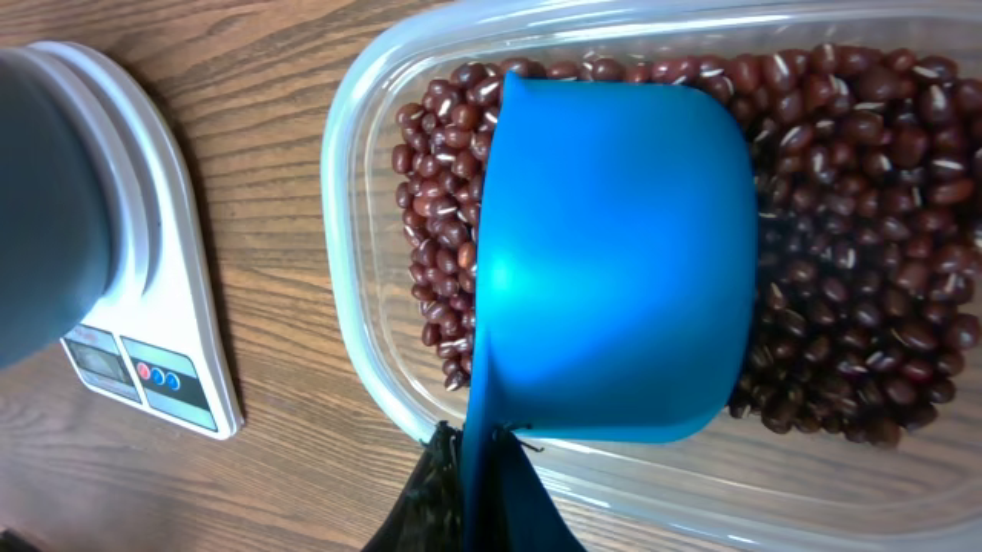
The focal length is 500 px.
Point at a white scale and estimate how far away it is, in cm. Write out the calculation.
Position in the image: (144, 351)
Opposite edges: (78, 45), (160, 418)
Span in pixels = sqrt((160 - 78)^2 + (418 - 45)^2) = 382 px
Real span ≈ 21.8 cm
Depth = focal length * real span / span in pixels = 500 * 21.8 / 382 = 28.5 cm
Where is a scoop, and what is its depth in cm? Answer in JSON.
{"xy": [619, 230], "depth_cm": 9.1}
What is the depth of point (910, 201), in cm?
10.2
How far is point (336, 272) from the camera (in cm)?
13.6
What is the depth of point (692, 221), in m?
0.092
